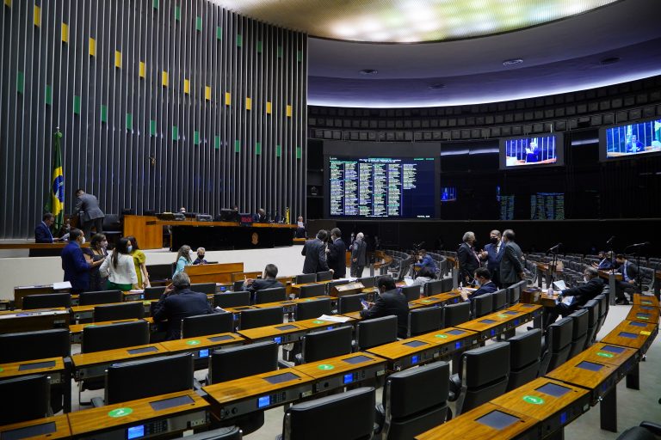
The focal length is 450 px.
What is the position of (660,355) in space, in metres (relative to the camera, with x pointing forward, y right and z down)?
(5.00, 3.69, 1.52)

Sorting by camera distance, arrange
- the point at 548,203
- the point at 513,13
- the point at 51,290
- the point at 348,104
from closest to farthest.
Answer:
the point at 51,290 < the point at 513,13 < the point at 548,203 < the point at 348,104

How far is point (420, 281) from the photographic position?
6777mm

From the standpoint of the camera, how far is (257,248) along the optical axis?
9.68 m

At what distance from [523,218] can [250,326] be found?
14.0 m

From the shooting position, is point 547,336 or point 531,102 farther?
point 531,102

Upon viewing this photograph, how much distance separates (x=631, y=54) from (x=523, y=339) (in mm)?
15274

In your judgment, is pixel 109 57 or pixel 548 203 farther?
pixel 548 203

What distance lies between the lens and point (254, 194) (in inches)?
523

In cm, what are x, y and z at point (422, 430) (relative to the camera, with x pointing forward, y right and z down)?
(233, 48, 109)

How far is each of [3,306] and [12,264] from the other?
4.58 feet

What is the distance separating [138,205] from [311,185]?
704 centimetres

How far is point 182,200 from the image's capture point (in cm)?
1166

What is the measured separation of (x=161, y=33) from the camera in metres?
11.3

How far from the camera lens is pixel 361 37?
14.0 metres

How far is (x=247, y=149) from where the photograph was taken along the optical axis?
43.1 ft

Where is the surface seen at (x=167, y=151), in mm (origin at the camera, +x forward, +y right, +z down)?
(11414, -4161, -1745)

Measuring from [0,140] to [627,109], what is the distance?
53.8ft

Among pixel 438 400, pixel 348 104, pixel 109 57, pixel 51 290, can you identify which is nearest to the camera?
pixel 438 400

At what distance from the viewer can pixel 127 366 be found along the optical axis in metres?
2.31

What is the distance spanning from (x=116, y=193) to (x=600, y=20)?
13.4 metres

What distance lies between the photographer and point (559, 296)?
5.25 meters

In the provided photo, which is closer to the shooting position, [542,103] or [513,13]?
[513,13]
